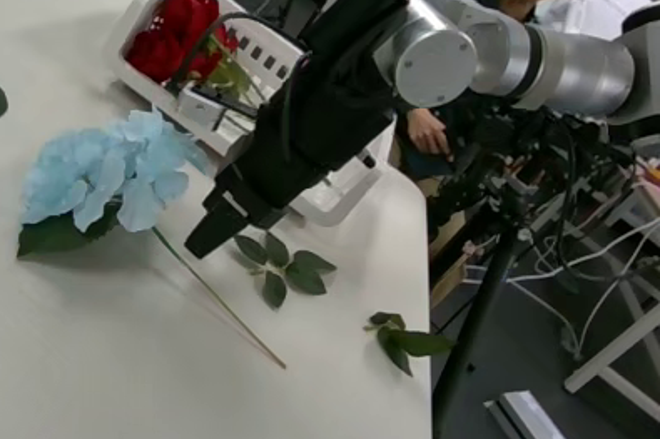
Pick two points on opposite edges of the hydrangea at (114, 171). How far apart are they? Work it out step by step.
Physical size ≈ 13.1 cm
Edges: (30, 171), (181, 171)
Size in pixels = 181 - 30 = 151 px
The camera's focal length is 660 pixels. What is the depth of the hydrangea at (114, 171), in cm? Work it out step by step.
Distance from the camera = focal length · physical size / size in pixels = 660 · 13.1 / 151 = 57.3 cm
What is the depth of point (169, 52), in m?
0.813
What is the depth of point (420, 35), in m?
0.482
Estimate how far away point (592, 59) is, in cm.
57.5
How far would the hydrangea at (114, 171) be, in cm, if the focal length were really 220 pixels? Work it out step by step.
Distance from the camera = focal length · physical size / size in pixels = 220 · 13.1 / 151 = 19.1 cm
